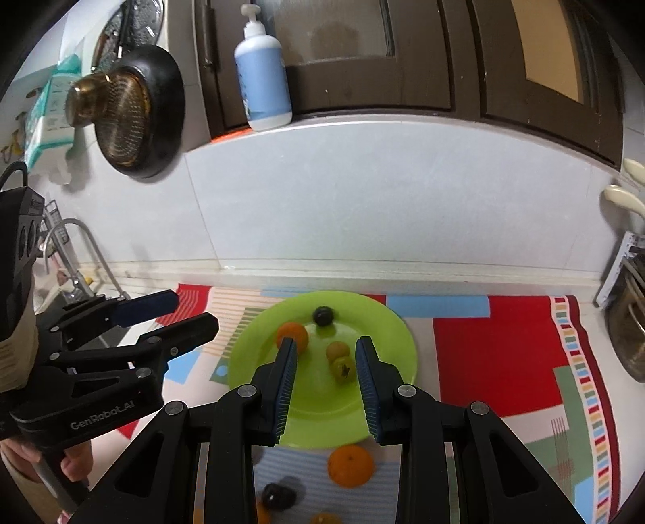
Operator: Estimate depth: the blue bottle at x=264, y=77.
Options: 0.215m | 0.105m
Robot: 0.215m
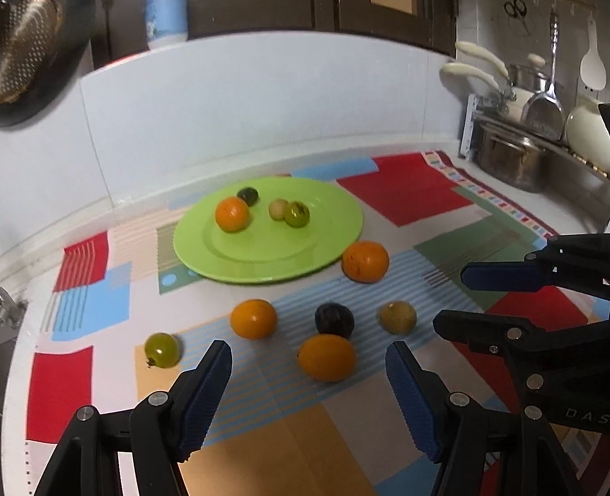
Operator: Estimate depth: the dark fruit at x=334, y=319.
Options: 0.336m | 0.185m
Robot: 0.185m
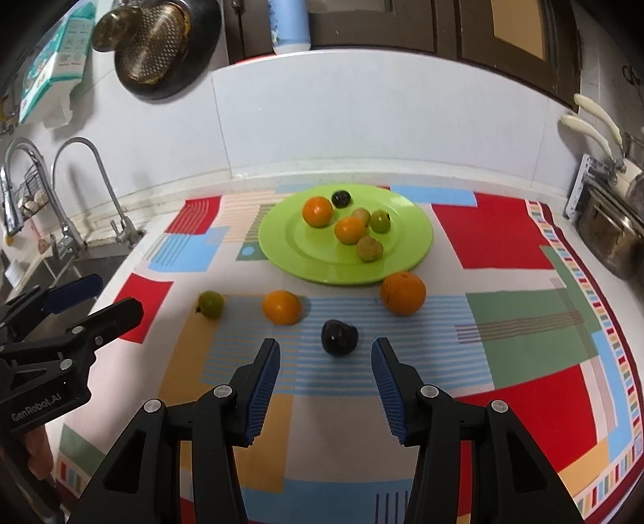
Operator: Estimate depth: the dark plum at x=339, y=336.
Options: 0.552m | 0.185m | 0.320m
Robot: 0.185m
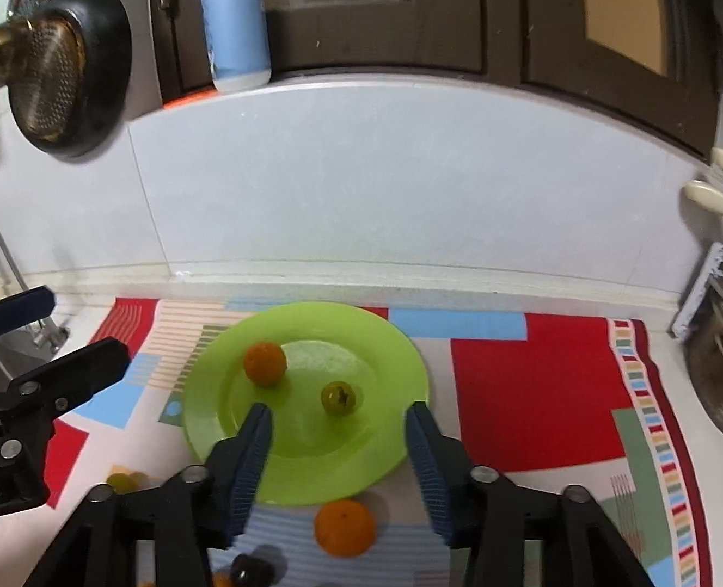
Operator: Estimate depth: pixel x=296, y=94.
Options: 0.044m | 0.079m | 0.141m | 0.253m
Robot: 0.253m
